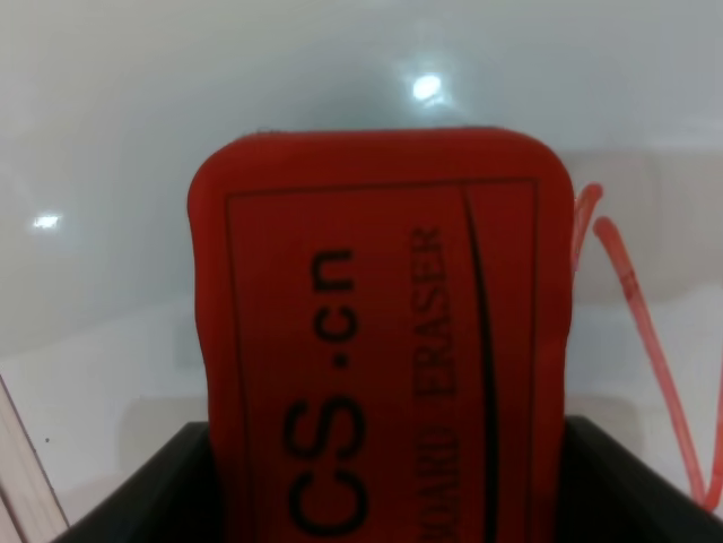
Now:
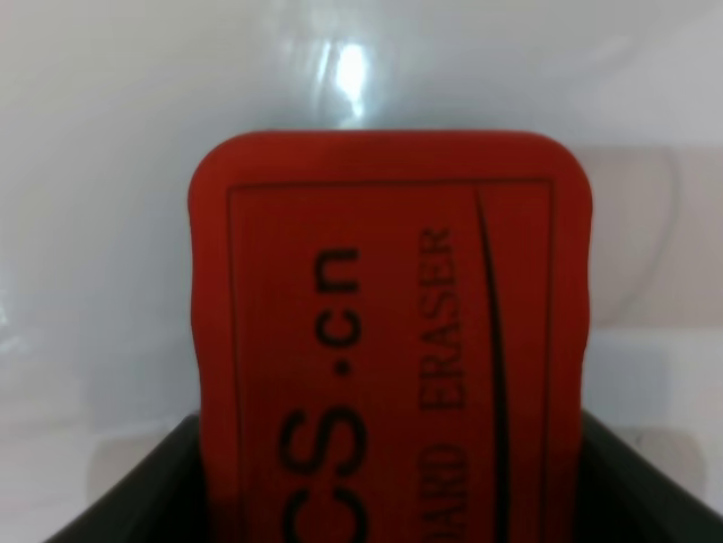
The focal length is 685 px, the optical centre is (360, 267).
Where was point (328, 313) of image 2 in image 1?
moved
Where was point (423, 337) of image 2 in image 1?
moved
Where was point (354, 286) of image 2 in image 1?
moved
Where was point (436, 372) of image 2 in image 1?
moved
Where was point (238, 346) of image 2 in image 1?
moved
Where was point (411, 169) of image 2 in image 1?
moved
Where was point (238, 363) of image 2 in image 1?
moved
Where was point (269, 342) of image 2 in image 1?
moved
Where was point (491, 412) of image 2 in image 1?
moved
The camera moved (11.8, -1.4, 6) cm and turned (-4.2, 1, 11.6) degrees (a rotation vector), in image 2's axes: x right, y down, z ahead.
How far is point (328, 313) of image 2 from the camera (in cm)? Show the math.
Match in image 1: it moved, so can't triangulate
Depth: about 8.3 cm
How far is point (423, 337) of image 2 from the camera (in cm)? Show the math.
Match in image 1: it moved, so can't triangulate
Depth: about 8.4 cm
